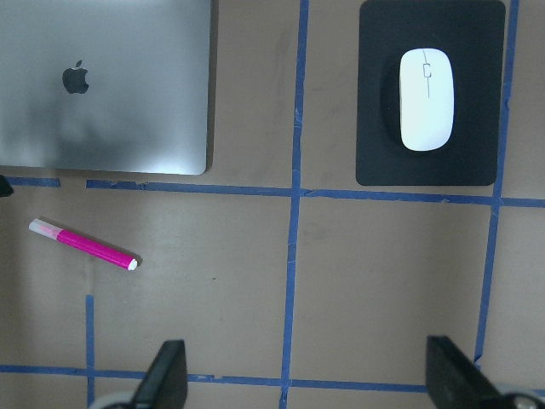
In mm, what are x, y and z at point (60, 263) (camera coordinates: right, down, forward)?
(-263, 73, 485)

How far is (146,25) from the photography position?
0.445 meters

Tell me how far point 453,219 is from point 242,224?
25.2 centimetres

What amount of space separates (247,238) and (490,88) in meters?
0.333

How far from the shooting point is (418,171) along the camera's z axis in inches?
18.34

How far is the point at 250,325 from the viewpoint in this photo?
0.489 metres

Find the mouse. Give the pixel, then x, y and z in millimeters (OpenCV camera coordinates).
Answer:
[427, 99], at (167, -115, 433)

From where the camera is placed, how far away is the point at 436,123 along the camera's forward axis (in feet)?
1.432

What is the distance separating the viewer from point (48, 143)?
0.460 metres

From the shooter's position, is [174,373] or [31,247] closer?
[174,373]

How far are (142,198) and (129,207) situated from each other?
0.065 feet

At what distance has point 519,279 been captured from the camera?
1.572 ft

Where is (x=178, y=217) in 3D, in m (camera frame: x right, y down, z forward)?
(-0.115, 0.016, 0.476)

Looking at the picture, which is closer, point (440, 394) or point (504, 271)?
point (440, 394)

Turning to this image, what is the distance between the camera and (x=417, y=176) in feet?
1.530

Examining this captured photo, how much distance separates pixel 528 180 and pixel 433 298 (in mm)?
180

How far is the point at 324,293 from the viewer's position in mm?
483

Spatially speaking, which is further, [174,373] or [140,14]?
[140,14]
